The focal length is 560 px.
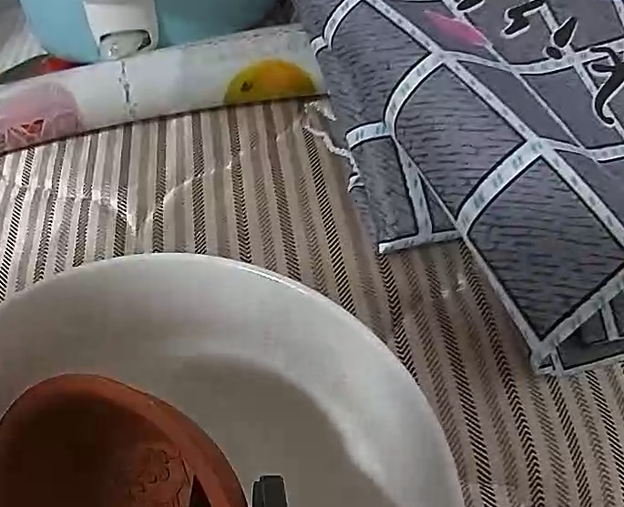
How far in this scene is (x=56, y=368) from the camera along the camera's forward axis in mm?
121

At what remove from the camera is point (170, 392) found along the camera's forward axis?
0.132 meters

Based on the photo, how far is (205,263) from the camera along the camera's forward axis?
0.122 metres

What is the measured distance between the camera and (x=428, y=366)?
0.173 metres

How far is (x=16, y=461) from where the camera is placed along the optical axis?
10.9 cm

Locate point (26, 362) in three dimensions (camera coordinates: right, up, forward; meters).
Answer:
(-0.066, -0.024, 0.117)

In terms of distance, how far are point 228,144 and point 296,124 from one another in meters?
0.032

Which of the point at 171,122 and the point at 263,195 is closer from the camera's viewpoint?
the point at 263,195

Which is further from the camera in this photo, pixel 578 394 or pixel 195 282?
pixel 578 394

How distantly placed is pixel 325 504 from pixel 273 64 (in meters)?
0.180

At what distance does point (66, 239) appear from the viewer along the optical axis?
206mm

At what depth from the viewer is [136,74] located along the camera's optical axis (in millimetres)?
226

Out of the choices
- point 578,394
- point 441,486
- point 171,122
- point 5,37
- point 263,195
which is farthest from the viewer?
point 5,37

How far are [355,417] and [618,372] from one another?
0.375 feet

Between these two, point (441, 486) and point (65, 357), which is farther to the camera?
point (65, 357)

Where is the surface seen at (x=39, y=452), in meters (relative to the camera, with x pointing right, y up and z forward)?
(-0.063, -0.045, 0.113)

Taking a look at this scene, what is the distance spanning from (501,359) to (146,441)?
0.381 feet

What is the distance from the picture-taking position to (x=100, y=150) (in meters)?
0.237

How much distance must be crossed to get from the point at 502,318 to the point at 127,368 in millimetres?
124

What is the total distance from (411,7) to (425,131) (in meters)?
0.059

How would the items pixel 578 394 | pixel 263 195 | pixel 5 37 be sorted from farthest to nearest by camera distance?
pixel 5 37, pixel 263 195, pixel 578 394

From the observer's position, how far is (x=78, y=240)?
0.674ft

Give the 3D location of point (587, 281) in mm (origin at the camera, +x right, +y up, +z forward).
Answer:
(71, -5, 132)
